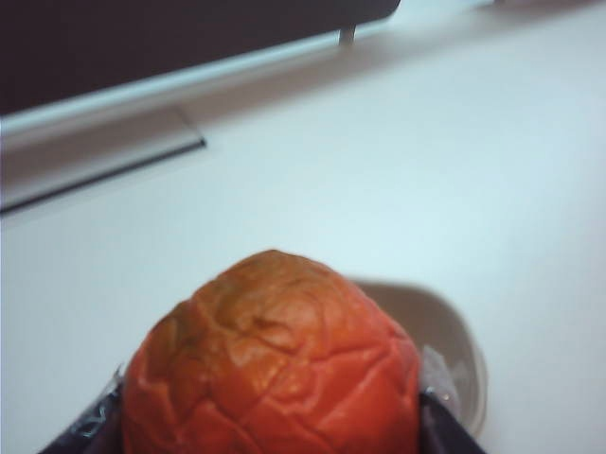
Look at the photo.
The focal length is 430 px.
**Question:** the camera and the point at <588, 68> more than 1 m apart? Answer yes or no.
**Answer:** No.

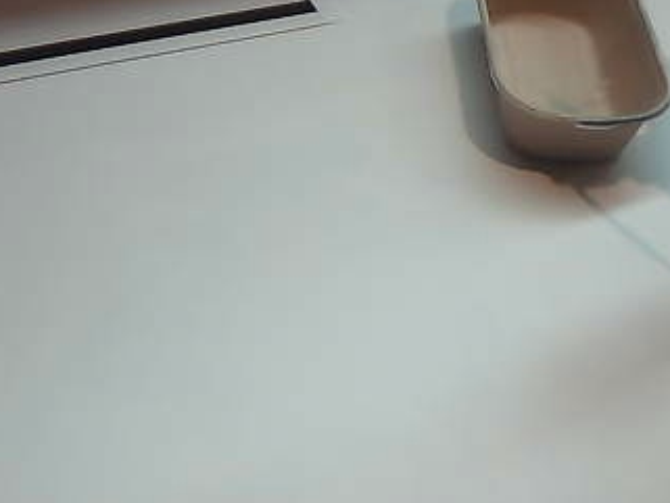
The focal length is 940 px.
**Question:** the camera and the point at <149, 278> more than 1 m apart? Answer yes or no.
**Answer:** No.

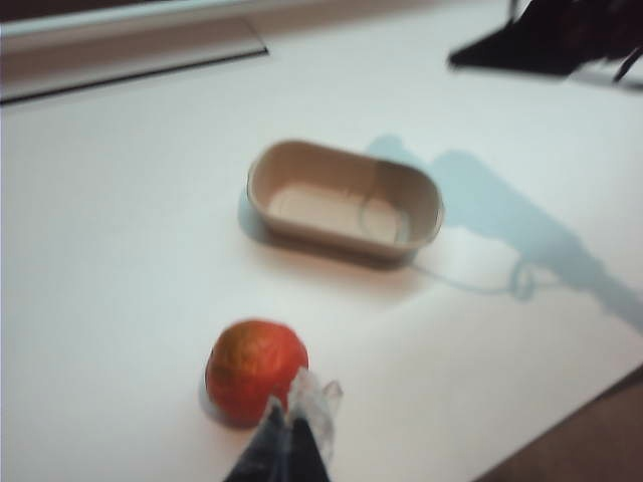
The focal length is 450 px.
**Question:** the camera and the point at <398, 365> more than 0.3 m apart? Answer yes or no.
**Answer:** Yes.

